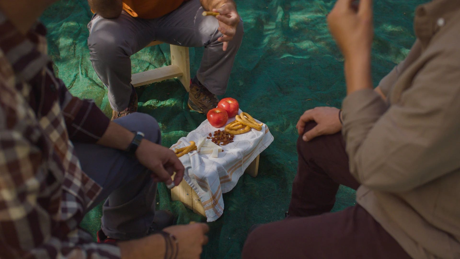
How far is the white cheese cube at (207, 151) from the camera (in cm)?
212.1
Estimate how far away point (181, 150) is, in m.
2.12
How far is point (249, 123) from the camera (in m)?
2.35
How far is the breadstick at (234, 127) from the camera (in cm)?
234.0
